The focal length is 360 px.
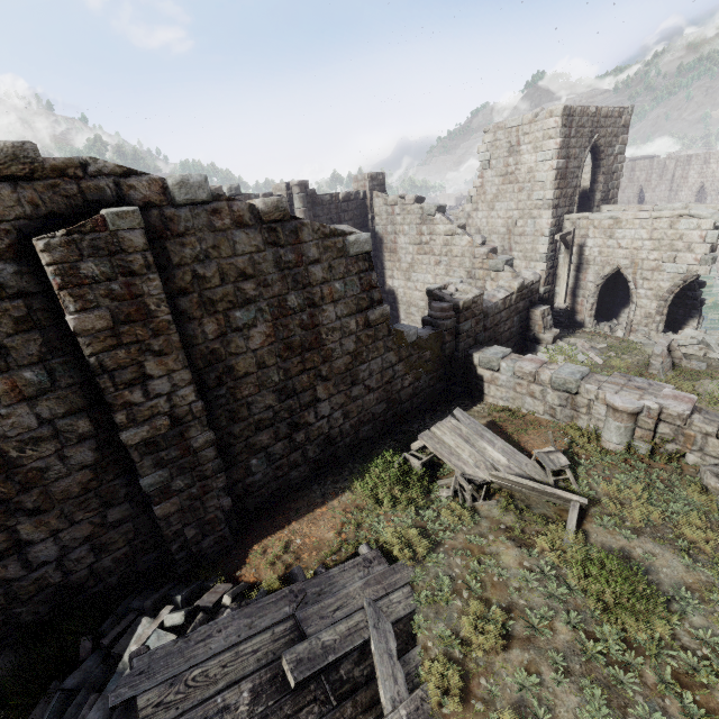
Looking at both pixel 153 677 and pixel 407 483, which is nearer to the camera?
pixel 153 677

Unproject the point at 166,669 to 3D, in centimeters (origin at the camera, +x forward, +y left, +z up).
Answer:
(426, 228, -367)

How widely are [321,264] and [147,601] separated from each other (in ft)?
23.6

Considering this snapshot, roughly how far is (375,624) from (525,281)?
1312cm

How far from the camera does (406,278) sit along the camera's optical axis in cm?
1956

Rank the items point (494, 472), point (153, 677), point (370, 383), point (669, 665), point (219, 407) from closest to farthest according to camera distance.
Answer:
point (153, 677) < point (669, 665) < point (219, 407) < point (494, 472) < point (370, 383)

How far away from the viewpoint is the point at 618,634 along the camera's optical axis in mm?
5219

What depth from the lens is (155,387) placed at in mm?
6035

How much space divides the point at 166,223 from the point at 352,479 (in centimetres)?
693

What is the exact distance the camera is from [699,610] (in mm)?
5336

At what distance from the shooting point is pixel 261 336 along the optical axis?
7.50m

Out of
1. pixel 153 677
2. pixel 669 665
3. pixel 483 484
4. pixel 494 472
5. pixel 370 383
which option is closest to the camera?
pixel 153 677

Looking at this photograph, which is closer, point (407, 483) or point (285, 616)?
point (285, 616)

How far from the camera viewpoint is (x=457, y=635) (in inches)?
219

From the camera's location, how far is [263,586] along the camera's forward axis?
6.56 m

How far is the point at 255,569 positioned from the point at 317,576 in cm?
195

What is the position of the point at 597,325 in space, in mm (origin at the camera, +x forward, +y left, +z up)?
(18703, -12362, 1783)

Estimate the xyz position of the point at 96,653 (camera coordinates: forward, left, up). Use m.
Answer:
(5.74, 4.21, -4.69)

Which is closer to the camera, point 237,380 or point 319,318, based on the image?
point 237,380

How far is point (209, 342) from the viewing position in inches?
269

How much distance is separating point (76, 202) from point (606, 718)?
382 inches

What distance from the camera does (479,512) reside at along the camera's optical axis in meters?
7.71

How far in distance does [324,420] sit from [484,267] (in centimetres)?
1081
